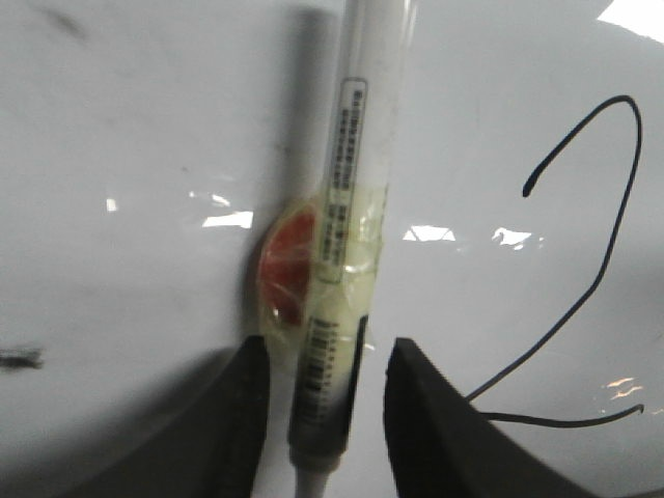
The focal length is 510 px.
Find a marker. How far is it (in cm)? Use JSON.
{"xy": [377, 25], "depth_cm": 10.2}
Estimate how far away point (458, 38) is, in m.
0.13
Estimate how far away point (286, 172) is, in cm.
11.9
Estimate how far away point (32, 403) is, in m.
0.10
